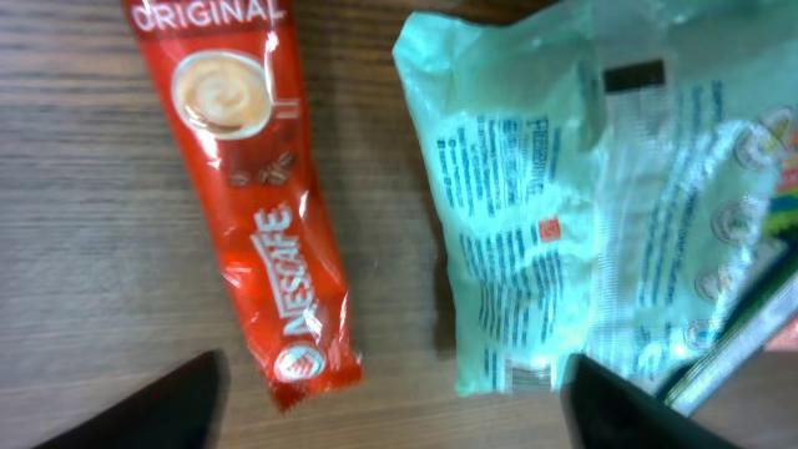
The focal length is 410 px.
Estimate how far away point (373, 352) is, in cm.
14.3
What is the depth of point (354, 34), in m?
0.089
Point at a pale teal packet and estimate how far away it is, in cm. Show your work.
Pixel: (602, 156)
Endpoints: (434, 199), (773, 190)
Apparent span = sqrt((773 - 434)^2 + (199 - 190)^2) = 339 px
Actual span: about 7.2 cm
Depth = focal length * actual span / apparent span = 410 * 7.2 / 339 = 8.7 cm
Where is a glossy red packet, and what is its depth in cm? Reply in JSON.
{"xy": [217, 44], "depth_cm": 6.9}
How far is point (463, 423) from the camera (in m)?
0.181
